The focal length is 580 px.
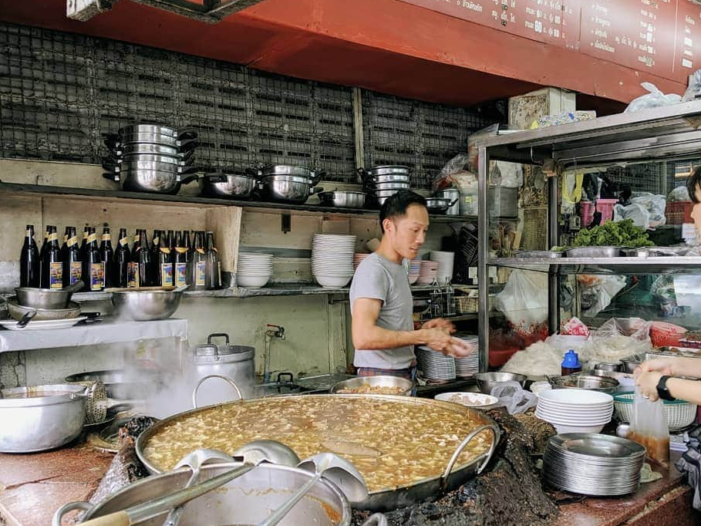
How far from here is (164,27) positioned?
3.38 m

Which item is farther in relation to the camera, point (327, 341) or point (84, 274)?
point (327, 341)

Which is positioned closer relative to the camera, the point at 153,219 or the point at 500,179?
the point at 153,219

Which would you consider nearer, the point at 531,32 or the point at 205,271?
the point at 205,271

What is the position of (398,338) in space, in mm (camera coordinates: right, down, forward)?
(245, 387, 2976)

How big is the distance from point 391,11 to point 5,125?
8.02ft

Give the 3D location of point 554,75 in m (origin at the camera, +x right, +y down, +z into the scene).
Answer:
(1.67, -1.53, 4.83)

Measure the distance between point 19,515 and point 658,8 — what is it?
635cm

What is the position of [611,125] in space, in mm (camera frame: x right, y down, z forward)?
(1575, -828, 3546)

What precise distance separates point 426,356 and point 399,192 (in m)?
1.58

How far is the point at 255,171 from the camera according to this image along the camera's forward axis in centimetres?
394

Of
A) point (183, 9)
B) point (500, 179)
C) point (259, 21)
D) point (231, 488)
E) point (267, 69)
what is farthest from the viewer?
point (500, 179)

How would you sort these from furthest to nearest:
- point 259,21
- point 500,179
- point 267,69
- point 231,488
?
point 500,179 → point 267,69 → point 259,21 → point 231,488

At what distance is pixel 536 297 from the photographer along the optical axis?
4756mm

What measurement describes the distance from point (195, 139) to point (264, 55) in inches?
32.3

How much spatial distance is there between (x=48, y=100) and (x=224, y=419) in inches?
92.6

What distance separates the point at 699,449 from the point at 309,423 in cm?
137

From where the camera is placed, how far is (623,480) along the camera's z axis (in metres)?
1.83

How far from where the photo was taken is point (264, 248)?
436 cm

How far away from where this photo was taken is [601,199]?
16.3ft

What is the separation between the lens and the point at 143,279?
3646 millimetres

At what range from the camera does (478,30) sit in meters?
4.33

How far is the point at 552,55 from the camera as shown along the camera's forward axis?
483 cm
